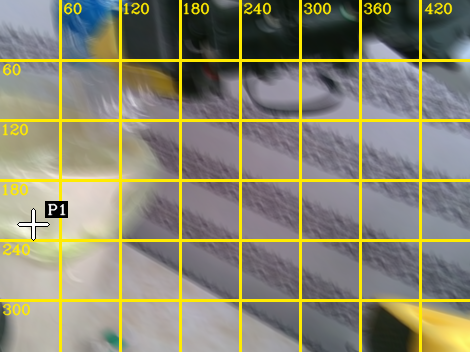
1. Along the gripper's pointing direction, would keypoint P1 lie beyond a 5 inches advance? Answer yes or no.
Yes
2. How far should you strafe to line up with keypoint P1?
5.3 inches left
